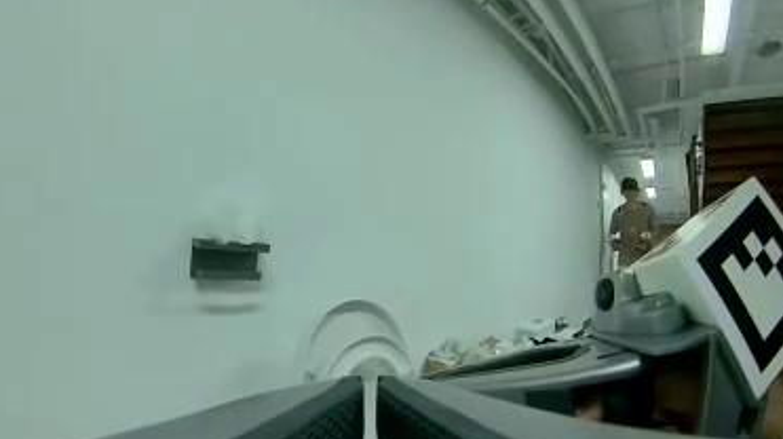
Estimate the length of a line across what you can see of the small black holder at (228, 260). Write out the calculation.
Physical size ≈ 17.3 cm
Opposite edges: (191, 259), (260, 259)
Size in pixels = 260 - 191 = 69 px
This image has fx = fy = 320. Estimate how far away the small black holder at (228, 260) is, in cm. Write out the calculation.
Depth = focal length · physical size / size in pixels = 320 · 17.3 / 69 = 80.2 cm
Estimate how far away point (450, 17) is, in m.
1.50
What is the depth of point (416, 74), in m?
1.29
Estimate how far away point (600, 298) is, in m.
0.16
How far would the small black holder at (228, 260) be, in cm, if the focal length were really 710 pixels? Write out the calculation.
Depth = focal length · physical size / size in pixels = 710 · 17.3 / 69 = 178.0 cm
